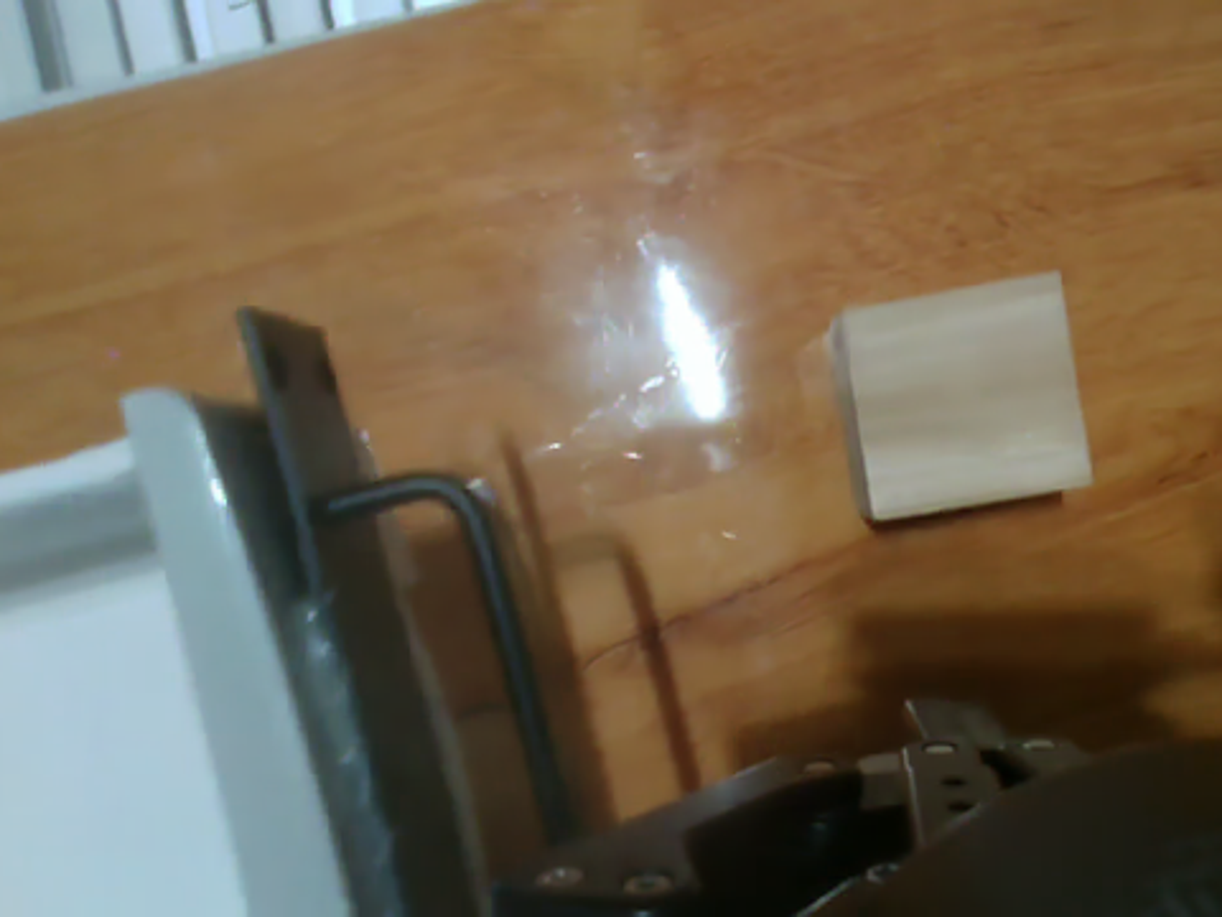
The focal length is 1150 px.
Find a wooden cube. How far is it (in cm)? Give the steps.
Position in the image: (953, 360)
Edge pixels: (845, 417), (1076, 378)
Span in pixels = √((1076 − 845)² + (417 − 378)²) = 234 px
Physical span ≈ 6.3 cm
Depth = focal length × physical span ÷ span in pixels = 1150 × 6.3 ÷ 234 = 31.0 cm
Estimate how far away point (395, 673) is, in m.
0.218
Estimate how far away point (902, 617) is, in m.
0.368
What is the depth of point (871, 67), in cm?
36.9
